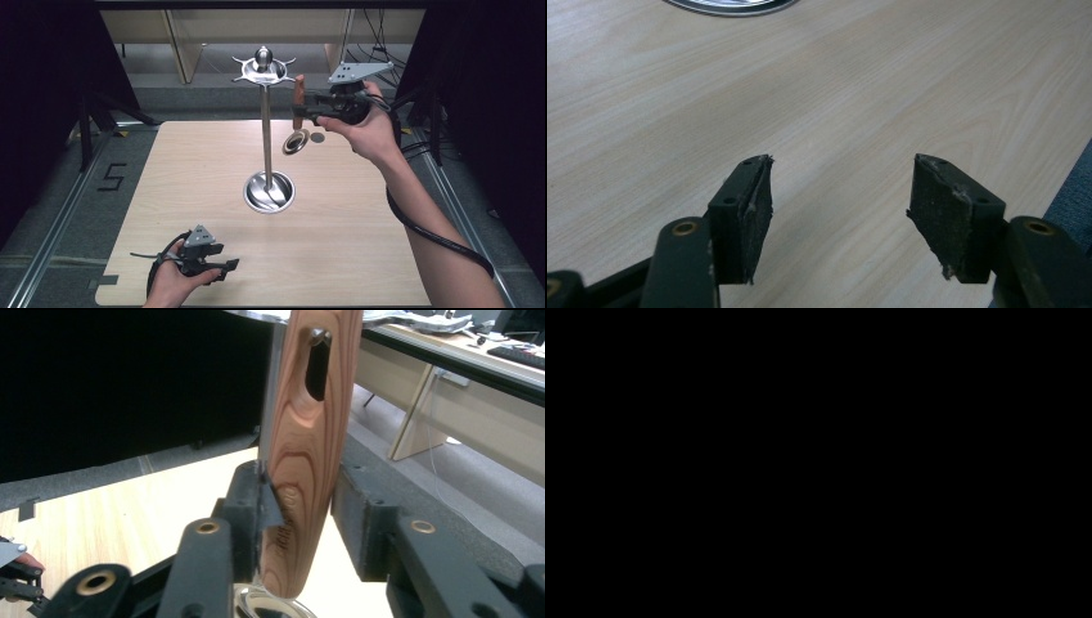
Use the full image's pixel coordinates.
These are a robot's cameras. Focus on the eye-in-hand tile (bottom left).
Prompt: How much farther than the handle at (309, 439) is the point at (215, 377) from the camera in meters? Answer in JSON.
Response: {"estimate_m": 1.11}

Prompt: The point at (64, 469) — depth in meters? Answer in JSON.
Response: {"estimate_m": 1.22}

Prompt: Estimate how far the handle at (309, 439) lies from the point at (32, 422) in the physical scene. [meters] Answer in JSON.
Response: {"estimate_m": 1.34}

